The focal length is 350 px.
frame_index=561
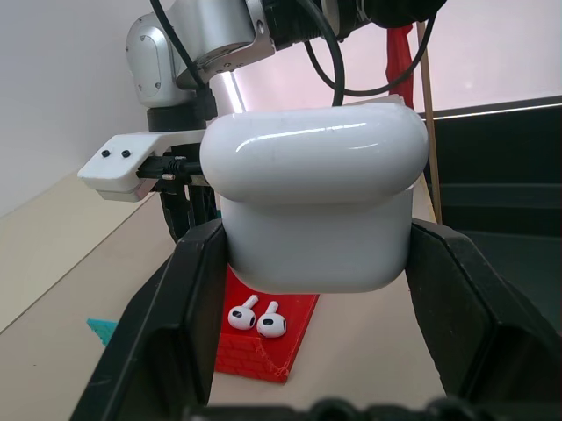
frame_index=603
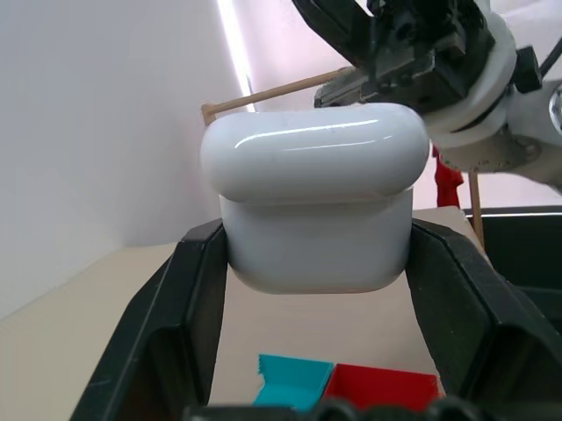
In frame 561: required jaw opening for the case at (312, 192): 0.048 m
